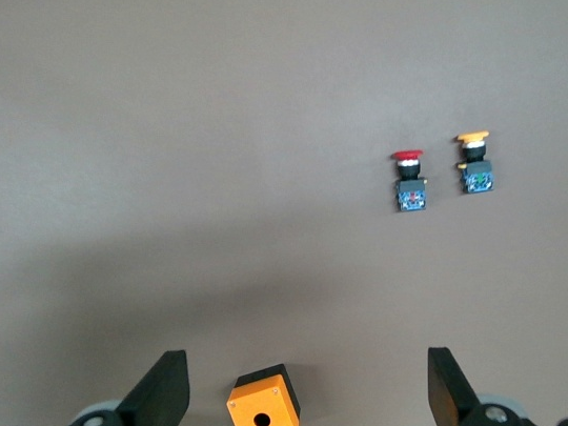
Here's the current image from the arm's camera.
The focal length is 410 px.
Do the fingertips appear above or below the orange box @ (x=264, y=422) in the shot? above
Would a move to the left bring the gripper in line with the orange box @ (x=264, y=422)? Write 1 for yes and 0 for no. 1
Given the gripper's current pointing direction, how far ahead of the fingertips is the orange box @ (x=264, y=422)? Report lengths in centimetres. 33.6 centimetres
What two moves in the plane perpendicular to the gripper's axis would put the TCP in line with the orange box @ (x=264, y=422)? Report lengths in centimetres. left by 7.8 centimetres; down by 26.0 centimetres
